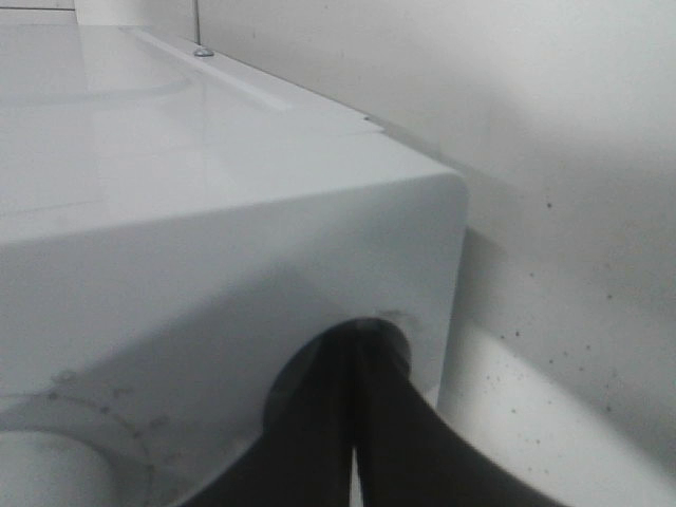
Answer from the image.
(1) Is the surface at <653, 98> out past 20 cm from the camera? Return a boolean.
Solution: False
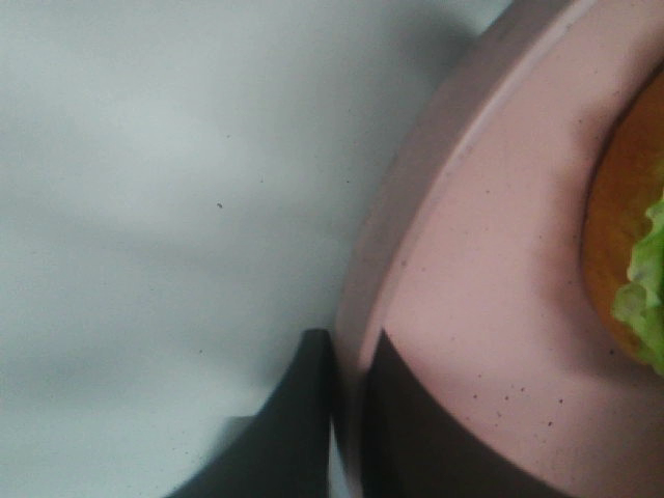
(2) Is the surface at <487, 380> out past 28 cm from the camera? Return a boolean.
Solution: False
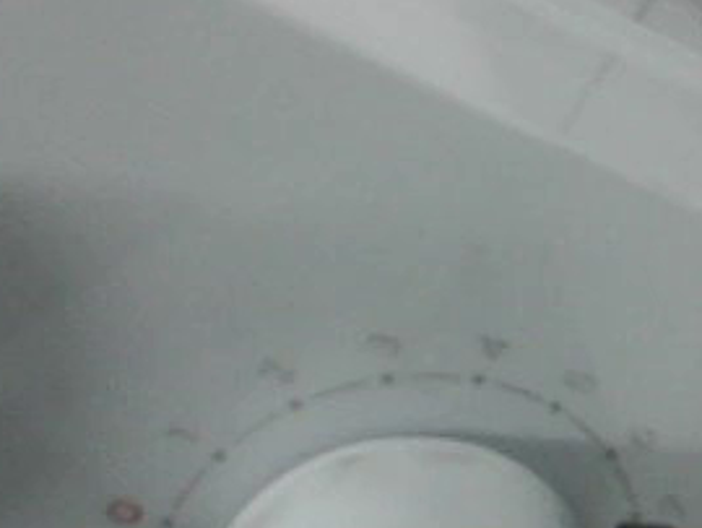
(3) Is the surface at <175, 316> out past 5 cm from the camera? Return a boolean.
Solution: True
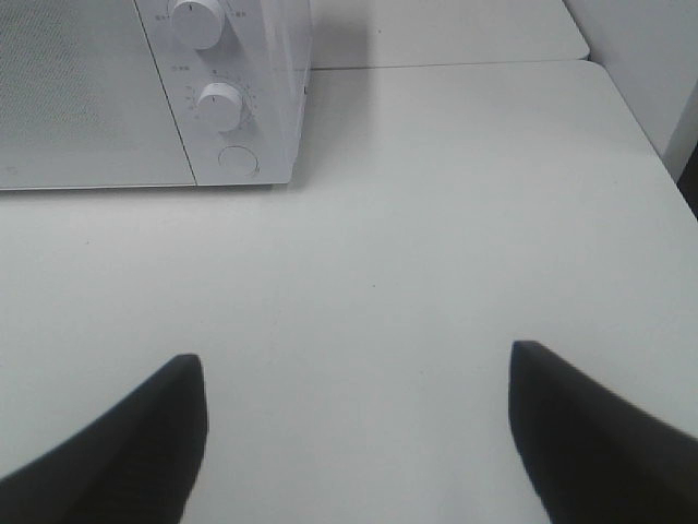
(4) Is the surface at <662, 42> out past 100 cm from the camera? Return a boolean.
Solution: False
